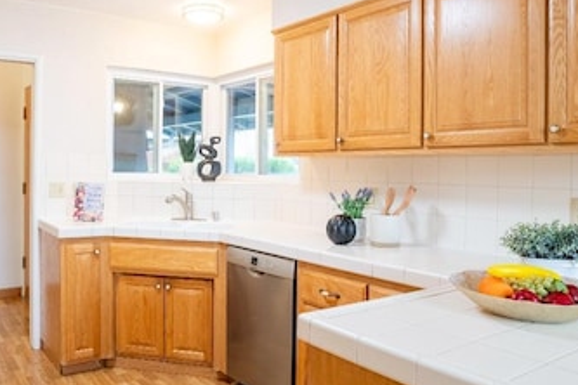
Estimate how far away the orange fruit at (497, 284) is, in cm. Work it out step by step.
Endpoints: (478, 282), (513, 293)
True size ≈ 8.9 cm
Apparent size = √((513 - 478)² + (293 - 282)²) = 37 px
Focal length ≈ 500 px
Depth = focal length · true size / apparent size = 500 · 8.9 / 37 = 120.3 cm
